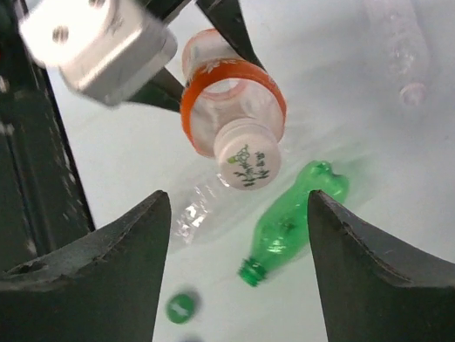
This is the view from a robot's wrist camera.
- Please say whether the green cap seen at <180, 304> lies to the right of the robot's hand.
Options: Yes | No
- No
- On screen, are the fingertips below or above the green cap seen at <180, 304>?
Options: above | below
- above
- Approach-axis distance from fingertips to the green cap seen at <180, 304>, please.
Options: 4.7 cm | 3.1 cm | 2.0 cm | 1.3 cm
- 4.7 cm
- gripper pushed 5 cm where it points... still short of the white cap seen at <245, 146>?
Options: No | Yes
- No
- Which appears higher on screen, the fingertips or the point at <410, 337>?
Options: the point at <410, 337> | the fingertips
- the fingertips
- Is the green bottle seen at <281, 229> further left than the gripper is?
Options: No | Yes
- No
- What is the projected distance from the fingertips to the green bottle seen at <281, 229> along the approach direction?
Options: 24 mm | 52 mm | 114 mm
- 114 mm
